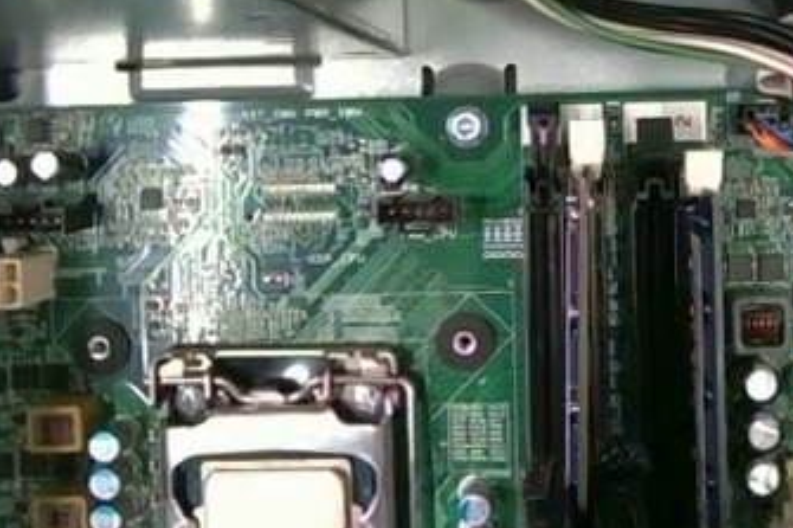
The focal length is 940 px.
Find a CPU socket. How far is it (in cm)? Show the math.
Pixel: (275, 524)
Endpoints: (166, 494), (412, 476)
Apparent span = sqrt((412 - 166)^2 + (494 - 476)^2) = 247 px
Actual span: about 4.9 cm
Depth = focal length * actual span / apparent span = 940 * 4.9 / 247 = 18.6 cm
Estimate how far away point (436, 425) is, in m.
0.19
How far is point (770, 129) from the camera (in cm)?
18.4
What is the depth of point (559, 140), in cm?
18.4
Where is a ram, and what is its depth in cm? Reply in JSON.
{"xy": [708, 335], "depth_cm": 16.2}
